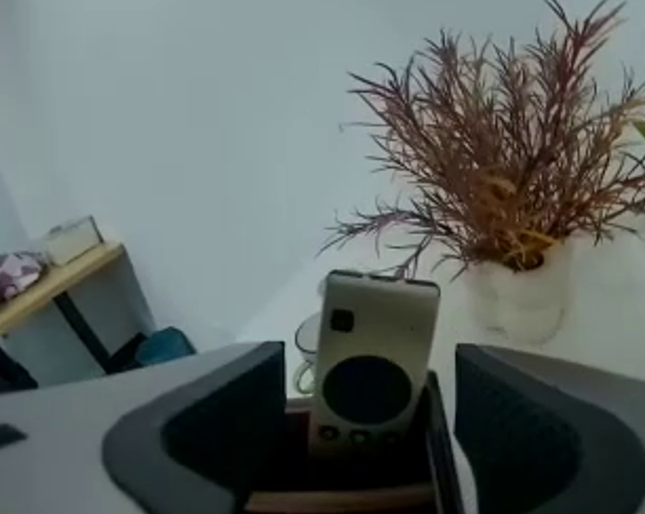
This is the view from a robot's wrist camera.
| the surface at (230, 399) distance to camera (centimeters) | 8 |
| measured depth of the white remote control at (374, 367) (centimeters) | 10 |
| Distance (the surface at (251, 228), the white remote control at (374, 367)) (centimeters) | 61 |
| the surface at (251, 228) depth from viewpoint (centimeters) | 68 |
